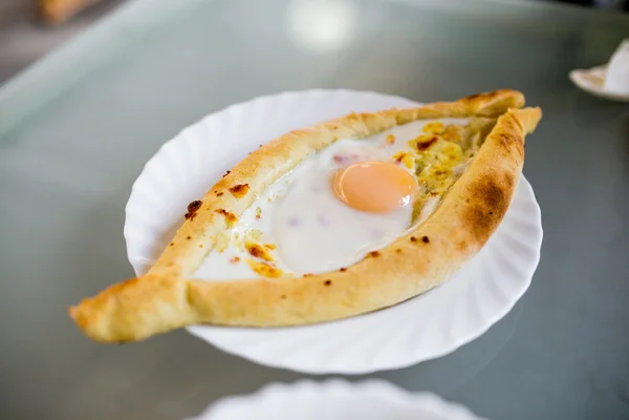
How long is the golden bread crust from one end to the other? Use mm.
220 millimetres
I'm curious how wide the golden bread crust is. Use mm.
88 millimetres
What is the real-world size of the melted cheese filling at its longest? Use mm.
172 millimetres
